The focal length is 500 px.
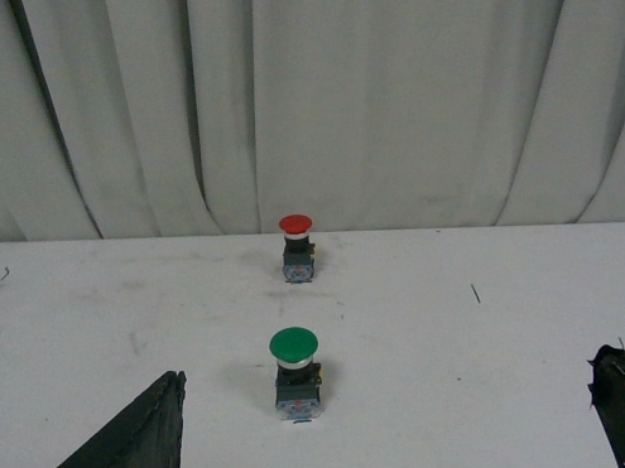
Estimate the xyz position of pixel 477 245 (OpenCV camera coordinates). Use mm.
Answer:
(222, 16, 666)

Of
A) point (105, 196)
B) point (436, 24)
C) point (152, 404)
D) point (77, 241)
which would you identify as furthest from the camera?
point (77, 241)

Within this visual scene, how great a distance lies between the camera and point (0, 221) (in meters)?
0.721

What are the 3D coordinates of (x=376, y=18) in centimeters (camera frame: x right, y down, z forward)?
(7.0, -23.4, 55.4)

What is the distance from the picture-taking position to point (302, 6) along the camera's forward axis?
0.548 metres

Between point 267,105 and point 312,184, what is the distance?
0.122 meters

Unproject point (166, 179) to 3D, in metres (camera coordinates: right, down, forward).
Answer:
(-0.190, -0.070, 0.663)

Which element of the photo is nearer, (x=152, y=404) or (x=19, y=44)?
(x=152, y=404)

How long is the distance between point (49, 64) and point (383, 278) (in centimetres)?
45.2

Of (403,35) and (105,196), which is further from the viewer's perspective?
(105,196)

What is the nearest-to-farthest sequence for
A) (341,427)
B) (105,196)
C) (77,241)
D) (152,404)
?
(152,404)
(341,427)
(105,196)
(77,241)

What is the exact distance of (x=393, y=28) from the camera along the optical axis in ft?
1.834

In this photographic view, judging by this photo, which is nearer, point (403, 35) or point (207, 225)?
point (403, 35)

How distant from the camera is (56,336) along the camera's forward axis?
21.17 inches

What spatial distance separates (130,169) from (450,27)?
1.398 feet

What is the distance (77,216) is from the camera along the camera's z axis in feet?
2.325

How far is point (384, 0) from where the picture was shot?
54.4 centimetres

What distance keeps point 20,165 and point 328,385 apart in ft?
1.628

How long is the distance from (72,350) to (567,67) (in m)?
0.621

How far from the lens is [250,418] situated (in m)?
0.423

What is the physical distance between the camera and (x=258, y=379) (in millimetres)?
464

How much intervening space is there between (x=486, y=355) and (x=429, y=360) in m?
0.057

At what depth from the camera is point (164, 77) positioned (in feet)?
1.911
